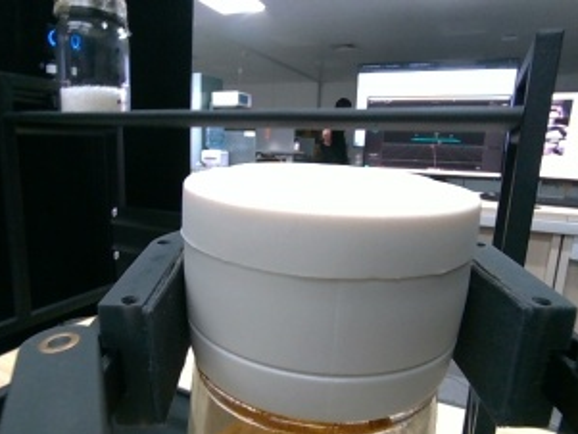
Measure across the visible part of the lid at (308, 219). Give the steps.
True span: about 5.2 cm
Edge pixels: (184, 211), (477, 231)
Apparent span = sqrt((477 - 184)^2 + (231 - 211)^2) = 294 px
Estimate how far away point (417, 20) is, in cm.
411.2
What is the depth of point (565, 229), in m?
1.282
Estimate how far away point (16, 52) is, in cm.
129.4
